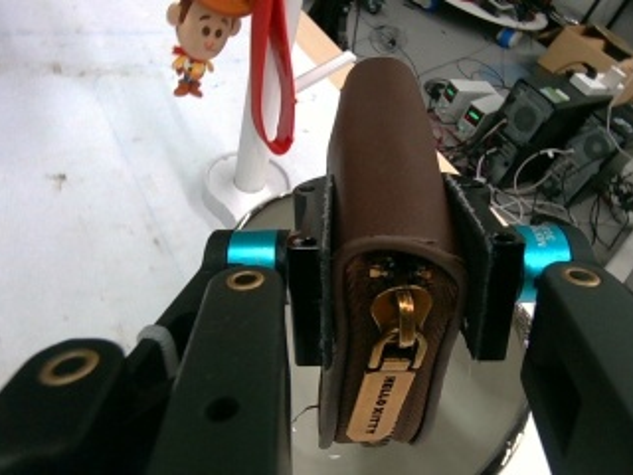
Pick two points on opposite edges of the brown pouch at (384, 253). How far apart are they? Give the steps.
Physical span ≈ 2.5 cm
Endpoints: (331, 251), (457, 256)
Span in the image = √((457 - 331)² + (256 - 251)²) = 126 px
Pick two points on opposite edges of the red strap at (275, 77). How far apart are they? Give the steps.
Physical span ≈ 2.0 cm
Endpoints: (250, 77), (291, 77)
Span in the image = 291 - 250 = 41 px
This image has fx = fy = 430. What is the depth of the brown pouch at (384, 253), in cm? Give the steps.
Distance = focal length × physical span / span in the image = 430 × 2.5 / 126 = 8.5 cm
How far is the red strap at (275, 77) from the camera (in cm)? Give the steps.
Distance = focal length × physical span / span in the image = 430 × 2.0 / 41 = 21.0 cm
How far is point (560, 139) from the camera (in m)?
1.505
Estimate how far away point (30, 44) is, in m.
0.334
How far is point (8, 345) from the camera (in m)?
0.196
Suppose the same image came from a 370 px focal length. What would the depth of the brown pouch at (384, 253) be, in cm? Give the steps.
Distance = focal length × physical span / span in the image = 370 × 2.5 / 126 = 7.3 cm
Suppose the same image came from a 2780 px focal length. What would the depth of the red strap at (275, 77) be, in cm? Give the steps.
Distance = focal length × physical span / span in the image = 2780 × 2.0 / 41 = 135.6 cm
